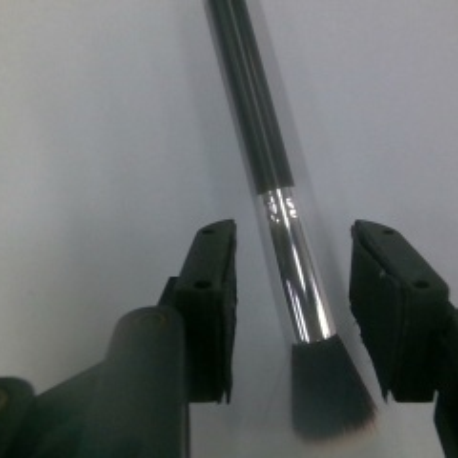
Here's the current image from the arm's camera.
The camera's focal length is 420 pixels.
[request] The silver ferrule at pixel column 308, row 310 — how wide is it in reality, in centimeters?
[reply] 1.0 centimeters
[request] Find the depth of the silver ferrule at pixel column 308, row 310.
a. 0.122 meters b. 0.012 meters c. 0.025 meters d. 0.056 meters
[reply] a
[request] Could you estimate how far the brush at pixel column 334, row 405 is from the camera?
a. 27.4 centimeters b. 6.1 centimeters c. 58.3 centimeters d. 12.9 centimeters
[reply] d
